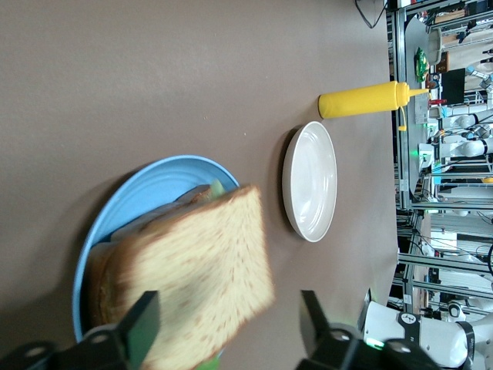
Relative to the camera, the blue plate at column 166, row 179 sits at a depth of 26 cm.
The in-plane displacement between the gripper axis and the blue plate amounts to 6 cm to the left and 6 cm up.
